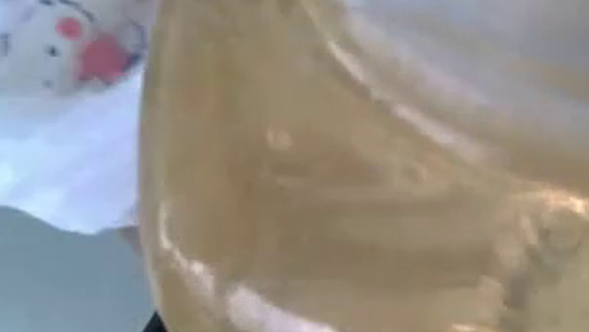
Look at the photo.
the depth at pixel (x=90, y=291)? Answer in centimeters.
147.0 centimetres.
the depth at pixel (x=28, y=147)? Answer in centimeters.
41.4 centimetres.
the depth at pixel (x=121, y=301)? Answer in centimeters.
141.5 centimetres.
